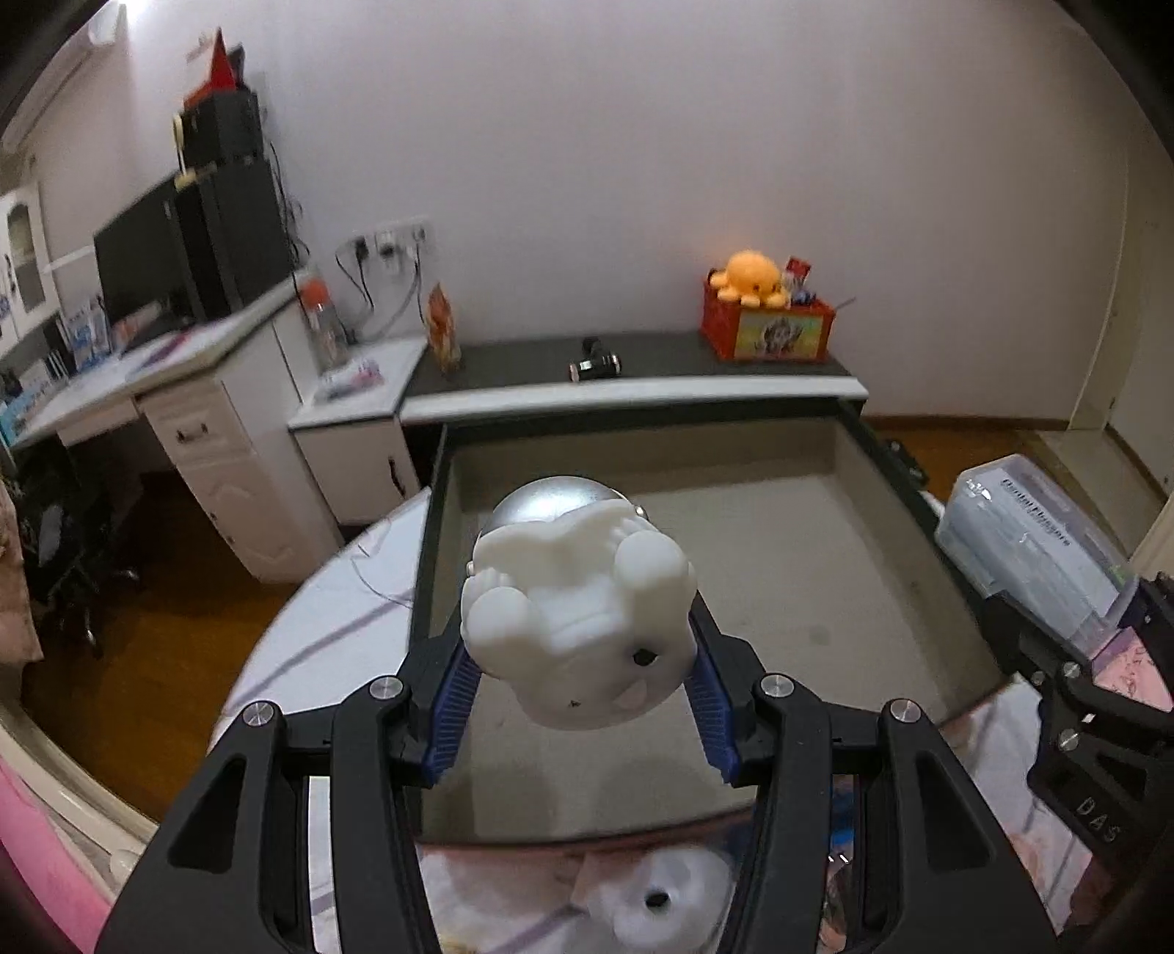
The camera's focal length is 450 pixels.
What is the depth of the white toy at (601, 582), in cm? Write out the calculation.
Actual size ≈ 4.0 cm
Edge pixels: (504, 683), (655, 527)
Apparent size = √((655 - 504)² + (683 - 527)²) = 217 px
Depth = focal length · actual size / apparent size = 450 · 4.0 / 217 = 8.3 cm
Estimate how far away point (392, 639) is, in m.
0.23
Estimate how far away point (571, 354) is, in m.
1.14
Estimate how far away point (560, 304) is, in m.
1.19
